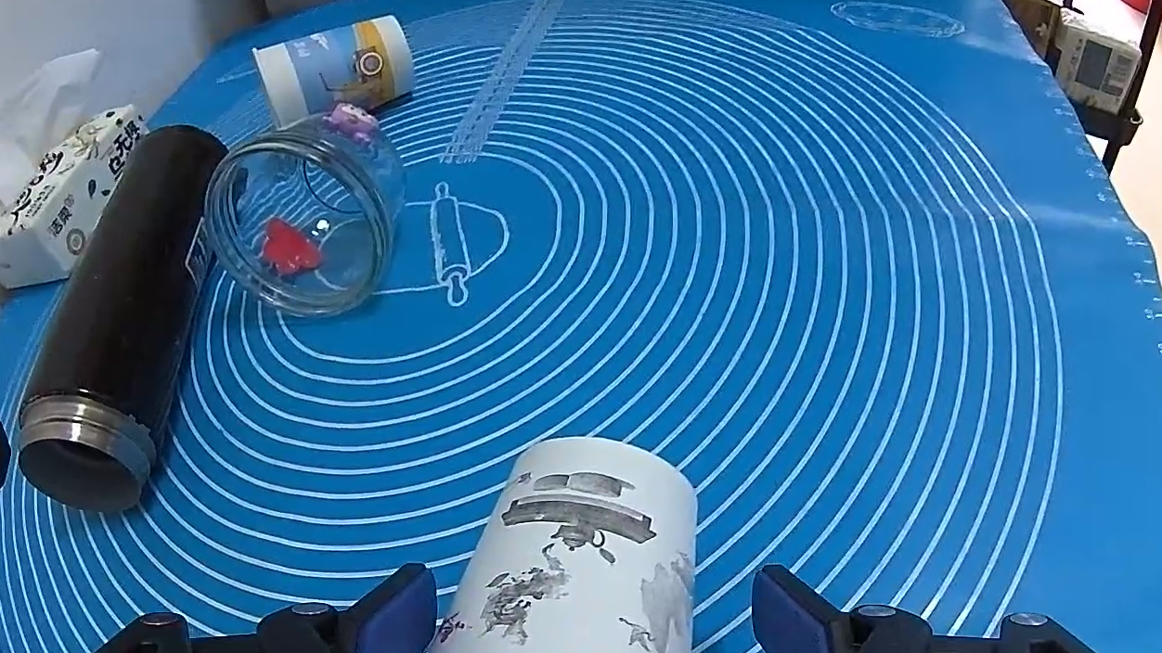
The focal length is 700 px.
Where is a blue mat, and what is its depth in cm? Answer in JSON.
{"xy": [794, 229], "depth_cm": 26.7}
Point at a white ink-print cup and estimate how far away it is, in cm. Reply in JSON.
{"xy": [574, 601], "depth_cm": 11.7}
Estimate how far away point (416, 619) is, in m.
0.123
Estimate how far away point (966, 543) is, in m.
0.187
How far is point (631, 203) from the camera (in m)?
0.289
